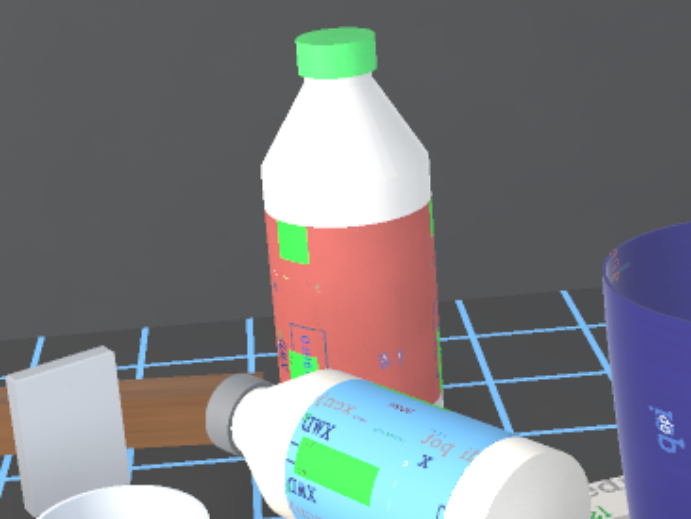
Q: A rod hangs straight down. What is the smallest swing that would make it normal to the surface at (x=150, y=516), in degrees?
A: 87
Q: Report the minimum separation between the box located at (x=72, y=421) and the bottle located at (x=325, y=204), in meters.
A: 0.068
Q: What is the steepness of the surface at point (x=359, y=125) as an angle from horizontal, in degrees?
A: 58
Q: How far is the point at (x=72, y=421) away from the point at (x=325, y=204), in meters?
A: 0.126
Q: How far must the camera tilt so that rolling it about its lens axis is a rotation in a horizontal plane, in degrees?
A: 70
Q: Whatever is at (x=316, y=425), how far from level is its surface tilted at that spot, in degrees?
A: 40
